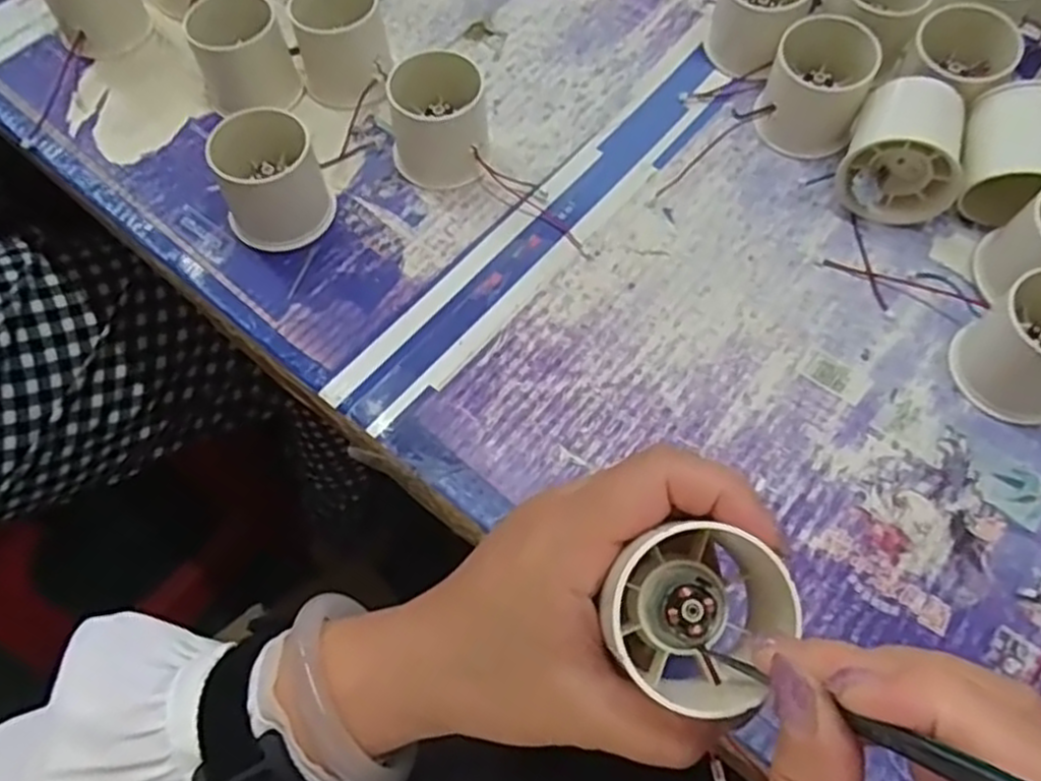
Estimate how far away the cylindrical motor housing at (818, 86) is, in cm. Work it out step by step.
Edges: (848, 16), (788, 157)
Physical size ~ 8.2 cm
Apparent size = sqrt((848 - 788)**2 + (157 - 16)**2) = 153 px
Focal length ~ 780 px
Distance from the camera = focal length * physical size / apparent size = 780 * 8.2 / 153 = 41.8 cm
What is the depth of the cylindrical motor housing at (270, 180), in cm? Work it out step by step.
Edges: (240, 110), (298, 248)
Physical size ~ 7.9 cm
Apparent size = sqrt((298 - 240)**2 + (248 - 110)**2) = 150 px
Distance from the camera = focal length * physical size / apparent size = 780 * 7.9 / 150 = 41.1 cm
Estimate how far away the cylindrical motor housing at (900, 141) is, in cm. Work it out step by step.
Edges: (901, 77), (901, 225)
Physical size ~ 7.6 cm
Apparent size = 225 - 77 = 148 px
Distance from the camera = focal length * physical size / apparent size = 780 * 7.6 / 148 = 40.1 cm
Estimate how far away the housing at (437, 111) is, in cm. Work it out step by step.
Edges: (437, 50), (437, 189)
Physical size ~ 7.6 cm
Apparent size = 189 - 50 = 139 px
Distance from the camera = focal length * physical size / apparent size = 780 * 7.6 / 139 = 42.6 cm
